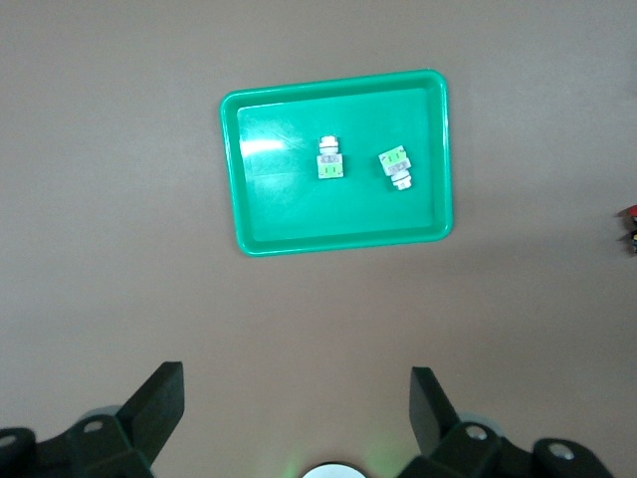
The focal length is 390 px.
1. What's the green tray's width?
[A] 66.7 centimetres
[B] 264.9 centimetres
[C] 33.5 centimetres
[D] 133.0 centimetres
[C]
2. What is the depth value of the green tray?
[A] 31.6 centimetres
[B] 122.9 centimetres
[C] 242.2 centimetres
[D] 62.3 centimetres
[D]
